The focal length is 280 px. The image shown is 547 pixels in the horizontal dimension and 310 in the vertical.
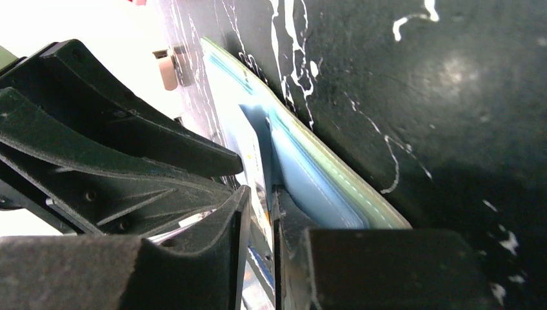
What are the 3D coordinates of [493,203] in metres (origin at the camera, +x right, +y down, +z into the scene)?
(0.041, 0.008, 0.052)

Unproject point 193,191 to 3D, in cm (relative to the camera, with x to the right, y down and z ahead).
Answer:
(-4.6, 1.9, 16.0)

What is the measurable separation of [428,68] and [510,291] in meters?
0.047

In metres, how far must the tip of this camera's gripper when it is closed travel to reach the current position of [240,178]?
0.066

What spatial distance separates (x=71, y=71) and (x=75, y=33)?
51.9 cm

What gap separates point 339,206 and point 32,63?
0.539ft

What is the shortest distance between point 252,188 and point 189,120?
33.3 centimetres

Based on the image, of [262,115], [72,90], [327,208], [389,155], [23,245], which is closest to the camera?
[23,245]

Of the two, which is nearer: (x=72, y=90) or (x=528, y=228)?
(x=528, y=228)

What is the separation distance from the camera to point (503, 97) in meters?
0.044

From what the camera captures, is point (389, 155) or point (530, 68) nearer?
point (530, 68)

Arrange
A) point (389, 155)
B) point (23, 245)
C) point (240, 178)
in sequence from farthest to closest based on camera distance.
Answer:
point (240, 178) → point (389, 155) → point (23, 245)

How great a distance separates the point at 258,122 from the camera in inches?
5.14

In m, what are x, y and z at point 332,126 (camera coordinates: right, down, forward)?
(0.019, -0.010, 0.091)

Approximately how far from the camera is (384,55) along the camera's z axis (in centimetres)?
6.3

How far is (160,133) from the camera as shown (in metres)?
0.171

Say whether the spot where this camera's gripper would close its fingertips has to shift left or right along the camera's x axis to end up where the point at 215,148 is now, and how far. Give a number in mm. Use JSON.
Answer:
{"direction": "left", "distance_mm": 29}

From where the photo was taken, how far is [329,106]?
0.089m

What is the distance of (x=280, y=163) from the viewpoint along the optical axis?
0.414 feet

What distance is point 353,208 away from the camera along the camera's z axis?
0.280 ft

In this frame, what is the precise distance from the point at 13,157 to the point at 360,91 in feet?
0.481

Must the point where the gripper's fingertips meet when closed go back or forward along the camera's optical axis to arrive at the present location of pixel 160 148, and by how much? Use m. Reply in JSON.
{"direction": "forward", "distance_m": 0.030}

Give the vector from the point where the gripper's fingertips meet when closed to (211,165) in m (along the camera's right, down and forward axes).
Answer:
(-0.034, -0.012, 0.037)

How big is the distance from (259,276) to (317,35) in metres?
0.306

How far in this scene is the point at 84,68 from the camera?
15.3 cm

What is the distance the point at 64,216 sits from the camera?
0.505 ft

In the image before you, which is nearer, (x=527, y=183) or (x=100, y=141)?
(x=527, y=183)
